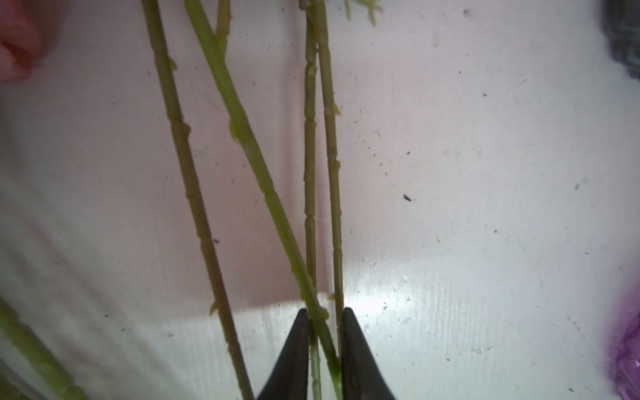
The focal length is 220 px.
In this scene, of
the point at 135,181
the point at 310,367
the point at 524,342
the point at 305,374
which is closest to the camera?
the point at 305,374

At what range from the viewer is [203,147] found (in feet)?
0.306

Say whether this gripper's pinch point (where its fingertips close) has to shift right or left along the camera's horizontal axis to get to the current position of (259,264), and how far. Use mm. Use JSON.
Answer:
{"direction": "left", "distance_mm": 29}

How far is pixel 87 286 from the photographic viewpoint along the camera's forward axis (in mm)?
95

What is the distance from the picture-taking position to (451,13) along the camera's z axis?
0.330ft

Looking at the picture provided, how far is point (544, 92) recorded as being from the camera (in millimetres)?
113

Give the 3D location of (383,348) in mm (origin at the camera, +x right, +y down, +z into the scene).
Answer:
(33, 76, 120)

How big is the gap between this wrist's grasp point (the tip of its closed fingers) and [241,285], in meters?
0.040

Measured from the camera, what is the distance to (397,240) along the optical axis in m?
0.112

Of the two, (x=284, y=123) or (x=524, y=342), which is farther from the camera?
(x=524, y=342)

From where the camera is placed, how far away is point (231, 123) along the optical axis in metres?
0.094

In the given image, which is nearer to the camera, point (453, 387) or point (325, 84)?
point (325, 84)

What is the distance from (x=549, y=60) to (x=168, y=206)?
0.190 m

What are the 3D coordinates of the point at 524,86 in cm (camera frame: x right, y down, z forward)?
(10.0, -5.1, 11.1)

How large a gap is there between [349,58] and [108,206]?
4.57 inches

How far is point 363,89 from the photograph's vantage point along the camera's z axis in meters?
0.100

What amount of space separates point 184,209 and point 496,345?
7.18 inches

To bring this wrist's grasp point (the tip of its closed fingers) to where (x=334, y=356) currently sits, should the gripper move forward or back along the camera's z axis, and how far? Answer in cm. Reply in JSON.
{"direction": "forward", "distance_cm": 1.8}

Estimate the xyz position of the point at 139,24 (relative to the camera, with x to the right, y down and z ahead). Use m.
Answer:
(-0.069, -0.061, 0.084)

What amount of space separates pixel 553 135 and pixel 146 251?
204 mm

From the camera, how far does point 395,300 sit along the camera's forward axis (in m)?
0.117

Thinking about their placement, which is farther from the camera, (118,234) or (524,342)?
(524,342)

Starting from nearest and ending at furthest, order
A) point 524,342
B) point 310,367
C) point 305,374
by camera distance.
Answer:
point 305,374, point 310,367, point 524,342

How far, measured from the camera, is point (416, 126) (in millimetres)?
105

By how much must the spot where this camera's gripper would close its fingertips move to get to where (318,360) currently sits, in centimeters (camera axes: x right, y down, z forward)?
(-0.1, 2.7, 1.9)

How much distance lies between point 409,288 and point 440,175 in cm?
5.7

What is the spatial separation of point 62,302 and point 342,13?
16.4 centimetres
